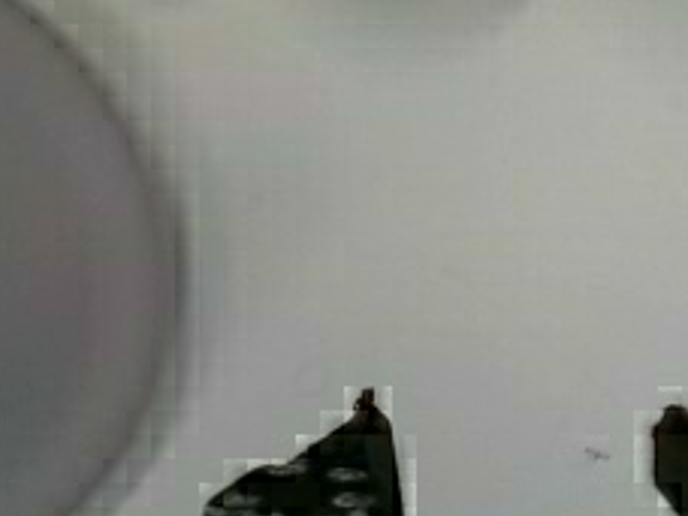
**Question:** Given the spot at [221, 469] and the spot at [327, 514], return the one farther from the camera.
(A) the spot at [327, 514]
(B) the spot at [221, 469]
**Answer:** B

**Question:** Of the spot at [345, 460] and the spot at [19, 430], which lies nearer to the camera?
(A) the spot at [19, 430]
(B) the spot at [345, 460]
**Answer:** B

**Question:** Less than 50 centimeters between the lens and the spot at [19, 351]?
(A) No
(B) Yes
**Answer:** B

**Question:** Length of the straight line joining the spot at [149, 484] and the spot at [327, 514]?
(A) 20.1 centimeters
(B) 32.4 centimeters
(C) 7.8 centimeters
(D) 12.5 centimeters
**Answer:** A

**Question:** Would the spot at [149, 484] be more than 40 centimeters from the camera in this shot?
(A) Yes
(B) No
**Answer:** B

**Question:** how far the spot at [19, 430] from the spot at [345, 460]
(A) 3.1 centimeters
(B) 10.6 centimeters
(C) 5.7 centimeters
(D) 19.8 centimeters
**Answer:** D

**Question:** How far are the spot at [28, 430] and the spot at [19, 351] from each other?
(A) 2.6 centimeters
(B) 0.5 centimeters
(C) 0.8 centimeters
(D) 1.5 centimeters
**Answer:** A

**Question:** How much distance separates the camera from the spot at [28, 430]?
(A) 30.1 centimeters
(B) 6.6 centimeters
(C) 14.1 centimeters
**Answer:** A

